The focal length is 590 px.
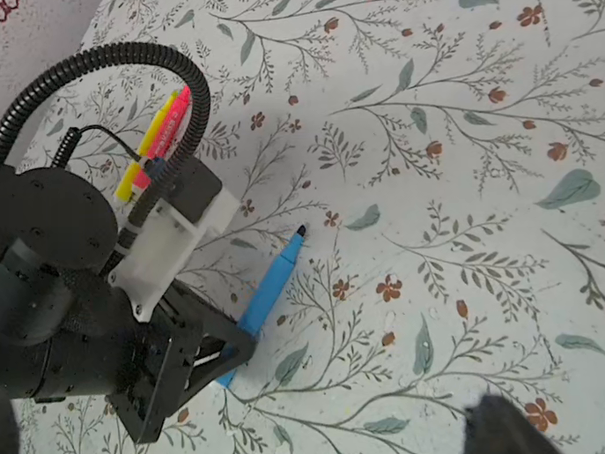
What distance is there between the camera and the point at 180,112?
58.3cm

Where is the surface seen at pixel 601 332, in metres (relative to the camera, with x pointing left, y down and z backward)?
(-0.149, 0.045, -0.334)

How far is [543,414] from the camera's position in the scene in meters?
0.338

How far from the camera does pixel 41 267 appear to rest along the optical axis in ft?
0.843

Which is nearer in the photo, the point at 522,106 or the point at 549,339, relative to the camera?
the point at 549,339

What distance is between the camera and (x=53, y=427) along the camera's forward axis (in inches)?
21.16

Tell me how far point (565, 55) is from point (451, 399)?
0.694ft

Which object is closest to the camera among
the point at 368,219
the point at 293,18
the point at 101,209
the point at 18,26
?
the point at 101,209

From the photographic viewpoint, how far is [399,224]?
0.415 m

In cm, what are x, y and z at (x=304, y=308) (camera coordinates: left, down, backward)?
(0.1, 4.9, -43.6)

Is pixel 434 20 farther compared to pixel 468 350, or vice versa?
pixel 434 20

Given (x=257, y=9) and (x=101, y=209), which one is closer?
(x=101, y=209)

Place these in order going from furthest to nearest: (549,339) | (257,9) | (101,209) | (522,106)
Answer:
(257,9)
(522,106)
(549,339)
(101,209)

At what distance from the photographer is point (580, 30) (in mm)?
386

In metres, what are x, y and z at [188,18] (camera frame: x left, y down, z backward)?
(0.134, -0.226, -0.646)

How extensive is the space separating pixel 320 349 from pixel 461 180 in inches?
5.49

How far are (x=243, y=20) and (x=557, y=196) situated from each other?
355 mm

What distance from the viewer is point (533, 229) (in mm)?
367

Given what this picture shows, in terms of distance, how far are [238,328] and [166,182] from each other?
0.406ft

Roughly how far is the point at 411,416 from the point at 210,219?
0.512 feet

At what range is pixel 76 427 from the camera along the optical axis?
20.49 inches

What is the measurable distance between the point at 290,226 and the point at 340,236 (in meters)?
0.046

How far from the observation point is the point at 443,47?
1.447ft
